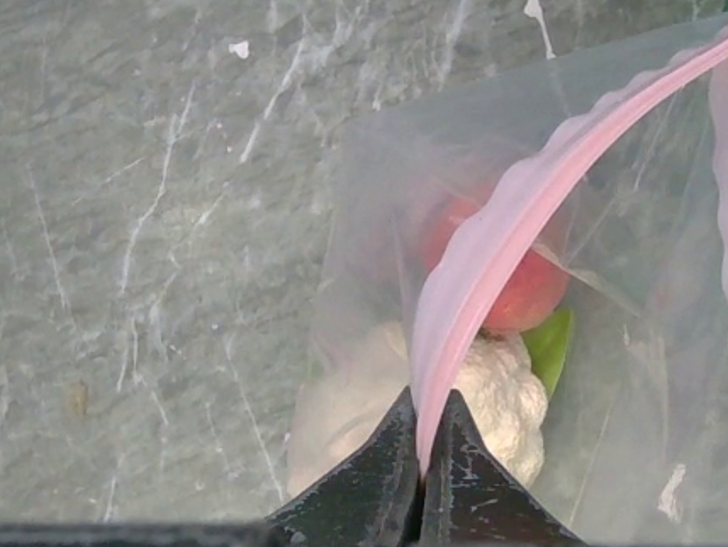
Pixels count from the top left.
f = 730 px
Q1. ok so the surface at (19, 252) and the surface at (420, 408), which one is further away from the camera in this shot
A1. the surface at (19, 252)

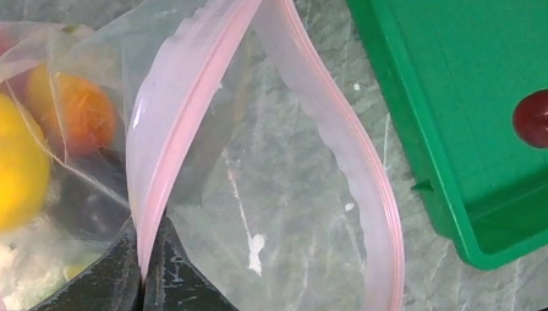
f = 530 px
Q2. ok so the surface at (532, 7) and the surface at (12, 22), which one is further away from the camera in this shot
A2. the surface at (532, 7)

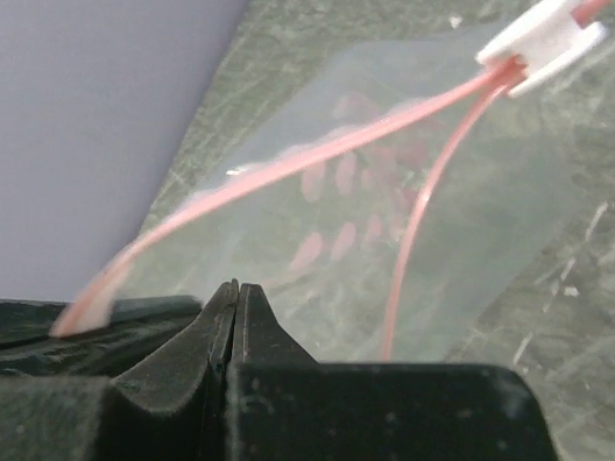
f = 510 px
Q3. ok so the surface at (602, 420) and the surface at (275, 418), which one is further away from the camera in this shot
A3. the surface at (602, 420)

